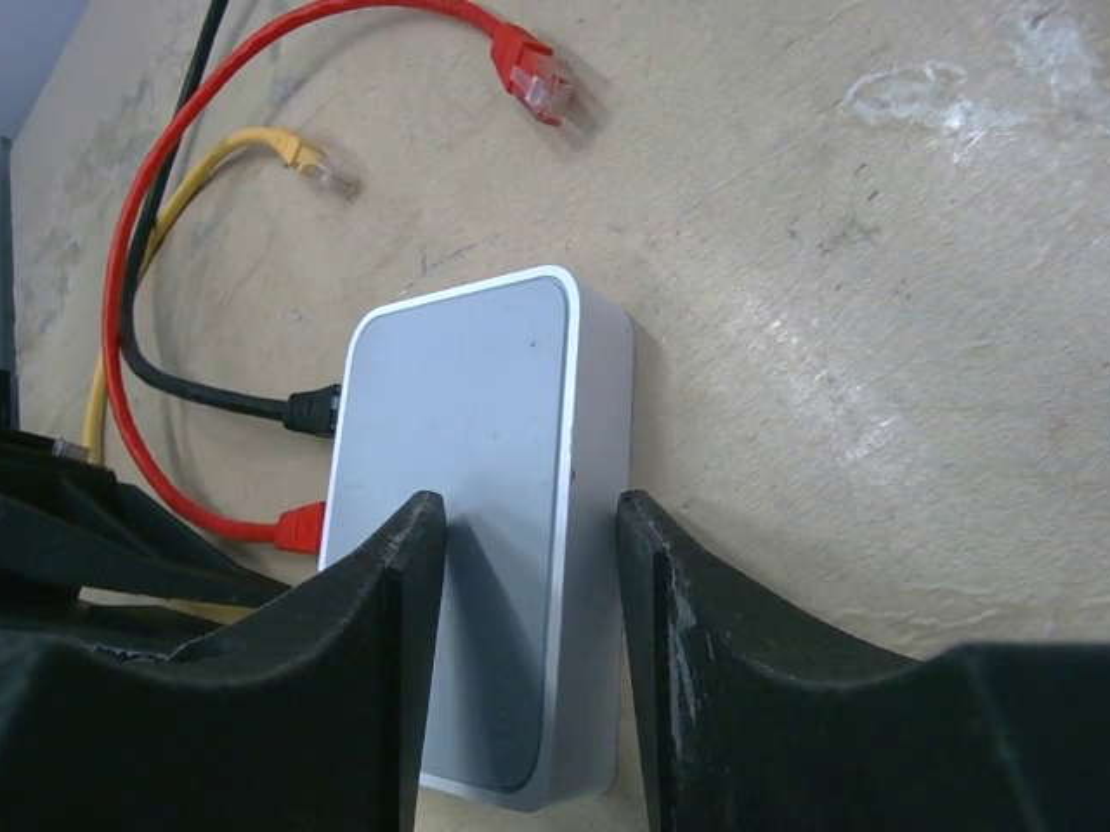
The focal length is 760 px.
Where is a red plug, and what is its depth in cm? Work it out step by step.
Pixel: (536, 77)
Edges: (512, 94), (552, 53)
Apparent size = sqrt((552 - 512)**2 + (94 - 53)**2) = 57 px
Actual size ~ 1.5 cm
Depth = focal length * actual size / apparent size = 760 * 1.5 / 57 = 20.0 cm
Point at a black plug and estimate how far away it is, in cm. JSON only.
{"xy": [311, 416], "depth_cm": 21.4}
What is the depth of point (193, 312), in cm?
30.3
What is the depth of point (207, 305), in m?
0.30
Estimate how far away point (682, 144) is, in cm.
16.8
